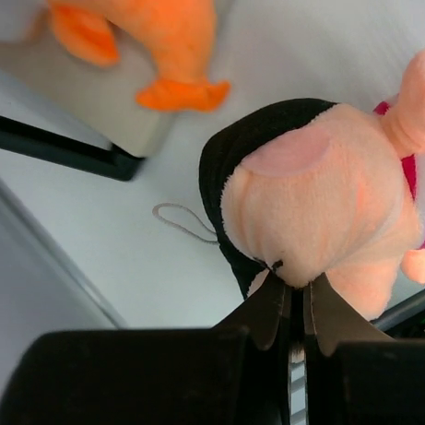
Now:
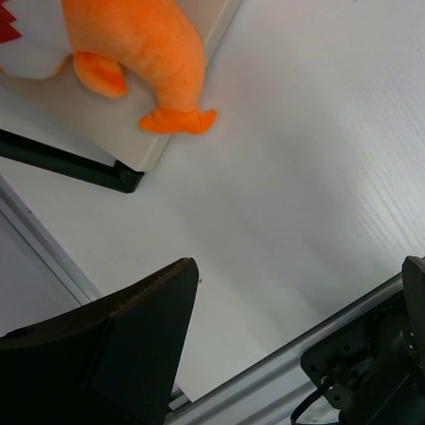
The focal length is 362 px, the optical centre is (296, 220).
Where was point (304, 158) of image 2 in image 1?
hidden
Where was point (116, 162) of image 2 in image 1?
[113, 146]
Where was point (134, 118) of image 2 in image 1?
[129, 92]
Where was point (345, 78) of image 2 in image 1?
[387, 42]
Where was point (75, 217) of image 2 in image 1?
[68, 207]
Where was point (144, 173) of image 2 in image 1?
[144, 159]
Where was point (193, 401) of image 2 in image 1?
hidden
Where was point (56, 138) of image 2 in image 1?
[42, 116]
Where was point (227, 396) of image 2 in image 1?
hidden
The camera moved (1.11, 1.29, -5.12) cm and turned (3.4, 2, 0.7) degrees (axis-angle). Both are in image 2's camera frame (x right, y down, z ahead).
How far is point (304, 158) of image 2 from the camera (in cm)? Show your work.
In image 1: hidden, so can't triangulate
Depth by eye ~ 32.3 cm
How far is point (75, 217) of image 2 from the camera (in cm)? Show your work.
In image 1: (68, 207)
Lens distortion: small
Without the rotation = (68, 207) rotated by (-3.4, -2, -0.7) degrees = (50, 231)
Shift in x = 50 - 75 = -25 px
Pixels from centre = 50 - 296 = -246 px
Depth = (focal length * move right - pixels from centre * move ahead) / shift = (362 * 1.11 - (-246) * (-5.12)) / (-25) = (401.82 - 1259.52) / (-25) = -857.7 / (-25) = 34.3 cm
